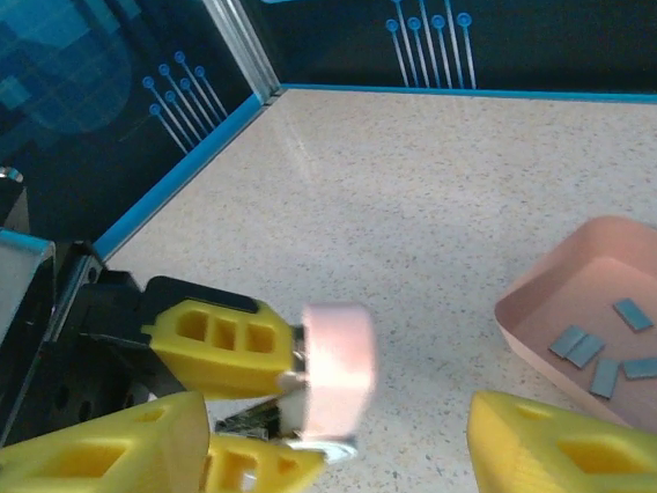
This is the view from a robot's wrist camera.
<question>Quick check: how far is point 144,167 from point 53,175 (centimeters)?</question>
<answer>Estimated: 14 cm.</answer>
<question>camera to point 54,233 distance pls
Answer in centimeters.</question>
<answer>69 cm, roughly.</answer>
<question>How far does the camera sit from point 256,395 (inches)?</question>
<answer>6 in or so.</answer>
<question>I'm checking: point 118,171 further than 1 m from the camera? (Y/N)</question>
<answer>N.</answer>
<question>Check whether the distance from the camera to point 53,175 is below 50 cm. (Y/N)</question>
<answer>N.</answer>
